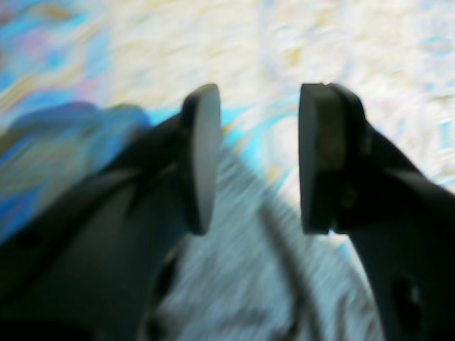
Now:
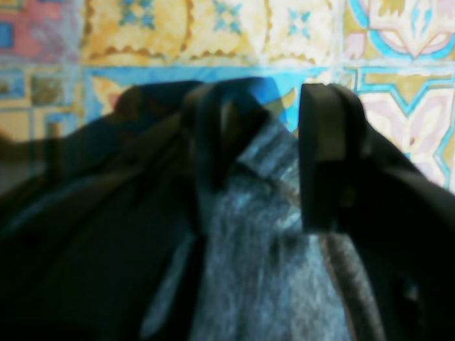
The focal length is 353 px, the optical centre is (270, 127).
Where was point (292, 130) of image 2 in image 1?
[236, 143]
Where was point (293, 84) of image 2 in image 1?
[234, 115]
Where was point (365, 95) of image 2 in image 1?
[282, 119]
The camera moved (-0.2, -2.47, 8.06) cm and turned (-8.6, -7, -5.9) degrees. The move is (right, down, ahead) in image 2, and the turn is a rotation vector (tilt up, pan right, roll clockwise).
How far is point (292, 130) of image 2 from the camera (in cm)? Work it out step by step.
Match in image 1: (236, 143)
Lens distortion: small
With the camera's turn undone = (236, 143) rotated by (8.6, 7, 5.9) degrees = (280, 89)
Disparity in y = 89 − 130 = -41 px
Pixels from centre = 89 − 127 = -38 px
Depth = (focal length × move down − pixels from centre × move ahead) / disparity = (353 × (-2.47) − (-38) × 8.06) / (-41) = (-871.91 − (-306.28)) / (-41) = -565.63 / (-41) = 13.8 cm
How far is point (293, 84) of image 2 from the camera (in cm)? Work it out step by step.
Match in image 1: (234, 115)
Lens distortion: small
With the camera's turn undone = (234, 115) rotated by (8.6, 7, 5.9) degrees = (281, 60)
Disparity in y = 60 − 84 = -24 px
Pixels from centre = 60 − 127 = -67 px
Depth = (focal length × move down − pixels from centre × move ahead) / disparity = (353 × (-2.47) − (-67) × 8.06) / (-24) = (-871.91 − (-540.02)) / (-24) = -331.89 / (-24) = 13.8 cm
